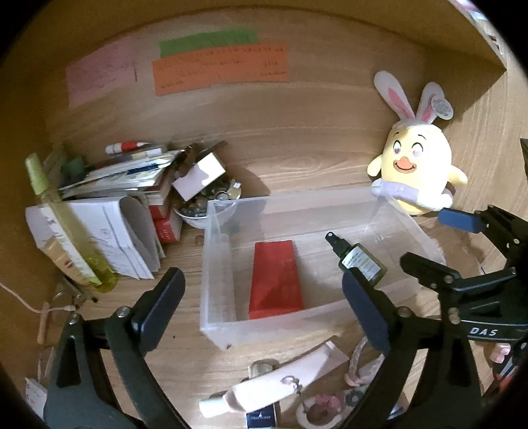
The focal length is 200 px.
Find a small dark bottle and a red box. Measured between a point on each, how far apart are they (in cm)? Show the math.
Small dark bottle: pixel (350, 255), depth ≈ 22.1 cm
Red box: pixel (276, 288), depth ≈ 21.0 cm
Difference in the image plane ≈ 9.5 cm
Depth difference = 22.1 - 21.0 = 1.1 cm
Straight-line distance = sqrt(difference in the image plane^2 + depth difference^2) = sqrt(9.5^2 + 1.1^2) = 9.6 cm
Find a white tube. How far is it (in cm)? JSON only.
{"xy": [270, 384], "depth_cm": 13.4}
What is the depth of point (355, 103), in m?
0.31
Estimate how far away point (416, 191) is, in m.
0.26
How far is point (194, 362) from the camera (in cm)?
16.4
